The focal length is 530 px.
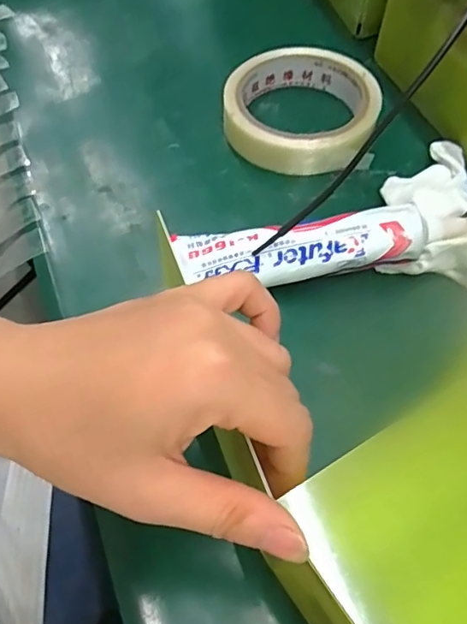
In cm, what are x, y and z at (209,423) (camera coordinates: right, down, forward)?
(-0.7, 3.3, 15.2)

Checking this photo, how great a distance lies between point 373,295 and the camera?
30.5cm

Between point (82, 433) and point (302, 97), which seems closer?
point (82, 433)

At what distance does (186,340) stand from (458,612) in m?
0.11

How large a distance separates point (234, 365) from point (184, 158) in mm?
249

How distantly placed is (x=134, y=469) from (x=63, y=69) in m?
0.36

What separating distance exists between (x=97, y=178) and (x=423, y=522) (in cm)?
28.7

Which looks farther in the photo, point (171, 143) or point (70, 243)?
point (171, 143)

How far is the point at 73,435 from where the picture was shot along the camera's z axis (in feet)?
0.49

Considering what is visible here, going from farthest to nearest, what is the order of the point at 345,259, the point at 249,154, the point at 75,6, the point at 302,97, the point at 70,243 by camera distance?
the point at 75,6, the point at 302,97, the point at 249,154, the point at 70,243, the point at 345,259

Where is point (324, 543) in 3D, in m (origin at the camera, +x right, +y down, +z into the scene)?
(0.028, 0.072, 0.157)

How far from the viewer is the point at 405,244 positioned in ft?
0.95

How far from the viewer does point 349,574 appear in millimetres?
153

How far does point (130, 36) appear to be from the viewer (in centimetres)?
44.7

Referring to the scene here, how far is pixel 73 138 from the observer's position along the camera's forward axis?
0.38 meters

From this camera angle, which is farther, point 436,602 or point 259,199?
point 259,199

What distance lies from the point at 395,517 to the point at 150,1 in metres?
0.47

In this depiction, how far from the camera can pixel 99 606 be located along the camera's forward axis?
413 millimetres

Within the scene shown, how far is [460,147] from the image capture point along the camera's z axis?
362 millimetres

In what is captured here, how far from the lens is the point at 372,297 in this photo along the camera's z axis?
11.96 inches

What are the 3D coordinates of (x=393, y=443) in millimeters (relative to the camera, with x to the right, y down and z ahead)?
(53, 44, 174)

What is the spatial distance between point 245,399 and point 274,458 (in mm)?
33

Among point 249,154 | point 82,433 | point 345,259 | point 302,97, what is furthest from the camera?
point 302,97
